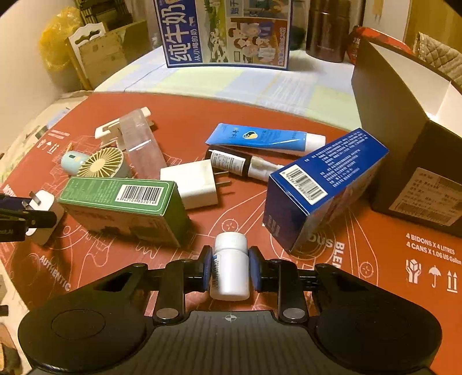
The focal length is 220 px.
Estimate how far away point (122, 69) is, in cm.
47.2
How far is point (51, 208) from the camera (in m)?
0.18
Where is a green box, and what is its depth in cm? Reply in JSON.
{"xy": [124, 208], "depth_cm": 14.2}
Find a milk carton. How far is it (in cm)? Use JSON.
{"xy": [225, 32], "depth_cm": 33.7}
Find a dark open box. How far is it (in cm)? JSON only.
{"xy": [404, 138], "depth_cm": 13.2}
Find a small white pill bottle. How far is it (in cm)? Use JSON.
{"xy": [231, 265], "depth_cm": 12.2}
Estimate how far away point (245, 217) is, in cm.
19.7
